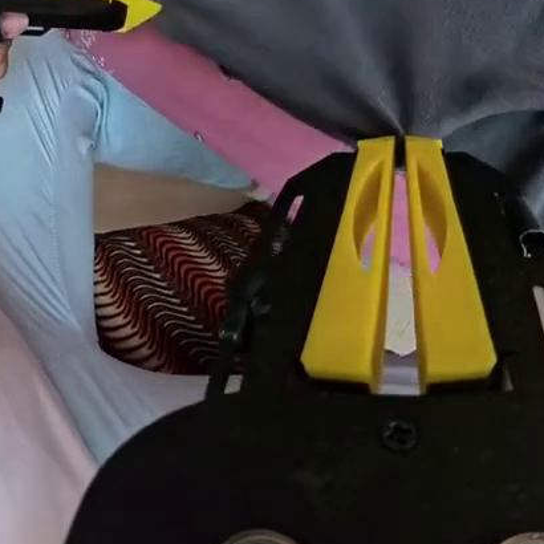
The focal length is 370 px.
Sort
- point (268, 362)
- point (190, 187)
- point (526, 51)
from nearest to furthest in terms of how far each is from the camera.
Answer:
point (268, 362), point (526, 51), point (190, 187)

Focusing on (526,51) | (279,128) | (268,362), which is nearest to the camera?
(268,362)

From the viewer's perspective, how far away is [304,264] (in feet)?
0.269

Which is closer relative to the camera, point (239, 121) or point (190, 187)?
point (239, 121)

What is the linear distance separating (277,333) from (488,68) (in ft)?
0.607

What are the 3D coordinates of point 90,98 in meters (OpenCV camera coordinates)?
(-0.243, -0.192, 0.429)

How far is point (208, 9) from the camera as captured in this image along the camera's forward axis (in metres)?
0.231

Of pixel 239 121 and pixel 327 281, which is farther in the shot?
pixel 239 121

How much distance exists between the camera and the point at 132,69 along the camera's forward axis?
32.7cm

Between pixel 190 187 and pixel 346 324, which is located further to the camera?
pixel 190 187

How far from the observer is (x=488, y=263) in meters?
0.069

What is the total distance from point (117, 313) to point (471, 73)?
1.319 ft

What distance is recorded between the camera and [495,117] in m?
0.168

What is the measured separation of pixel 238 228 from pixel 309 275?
579 millimetres

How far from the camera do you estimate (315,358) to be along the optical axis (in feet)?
0.227

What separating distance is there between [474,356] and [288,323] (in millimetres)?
35

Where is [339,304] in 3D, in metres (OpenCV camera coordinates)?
(0.013, 0.007, 0.074)

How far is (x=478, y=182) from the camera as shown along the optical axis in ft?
0.270

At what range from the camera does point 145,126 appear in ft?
1.653

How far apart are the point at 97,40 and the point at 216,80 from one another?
183mm

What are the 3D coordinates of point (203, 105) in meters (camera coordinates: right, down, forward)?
(-0.063, -0.131, 0.293)

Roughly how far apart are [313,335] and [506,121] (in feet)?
0.586

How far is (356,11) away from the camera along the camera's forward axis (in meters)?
0.184
